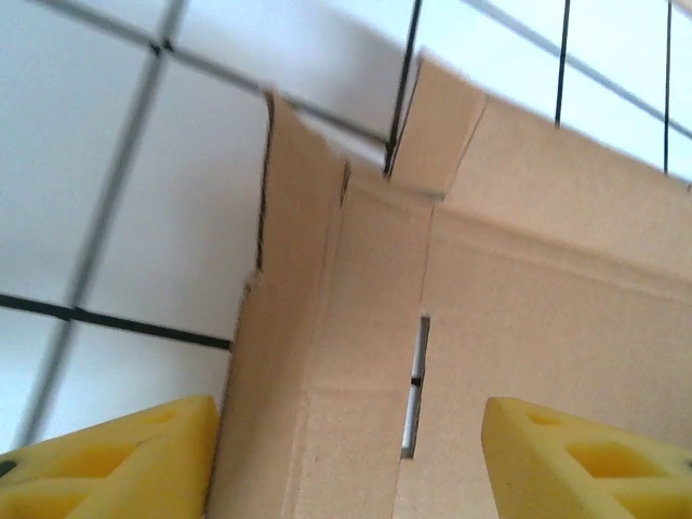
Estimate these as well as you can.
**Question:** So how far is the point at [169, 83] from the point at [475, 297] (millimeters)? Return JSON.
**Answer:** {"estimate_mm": 157}

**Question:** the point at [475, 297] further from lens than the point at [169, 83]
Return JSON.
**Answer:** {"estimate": true}

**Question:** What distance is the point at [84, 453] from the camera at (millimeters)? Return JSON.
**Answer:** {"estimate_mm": 70}

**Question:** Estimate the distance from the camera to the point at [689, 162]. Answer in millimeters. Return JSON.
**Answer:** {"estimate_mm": 291}

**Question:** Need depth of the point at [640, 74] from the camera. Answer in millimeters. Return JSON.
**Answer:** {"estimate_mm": 282}

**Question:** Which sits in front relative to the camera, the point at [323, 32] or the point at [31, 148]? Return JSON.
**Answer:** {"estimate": "point at [31, 148]"}

